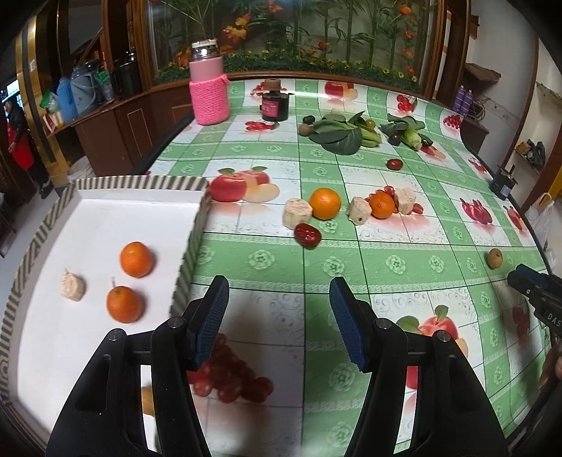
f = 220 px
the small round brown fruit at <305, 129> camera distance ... 355mm
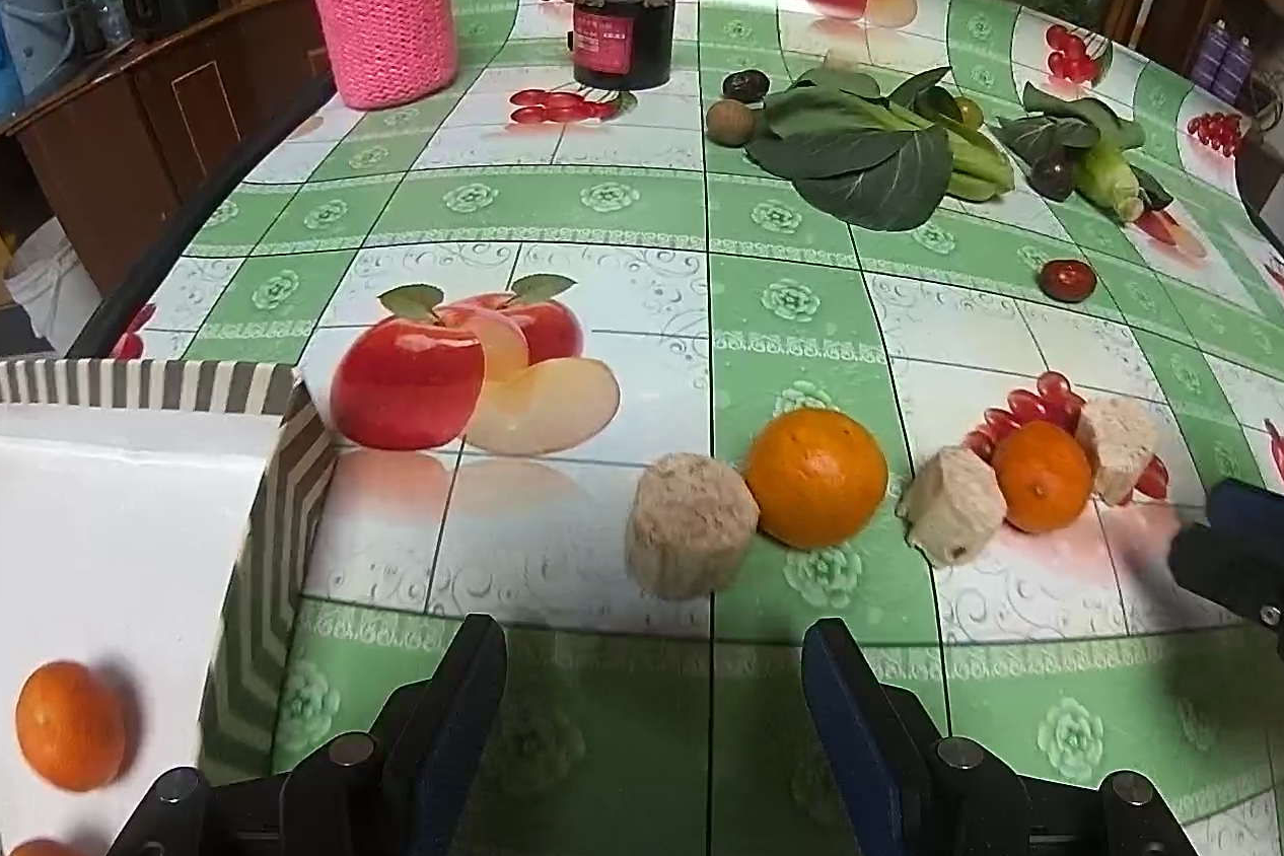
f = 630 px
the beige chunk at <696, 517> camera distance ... 136mm
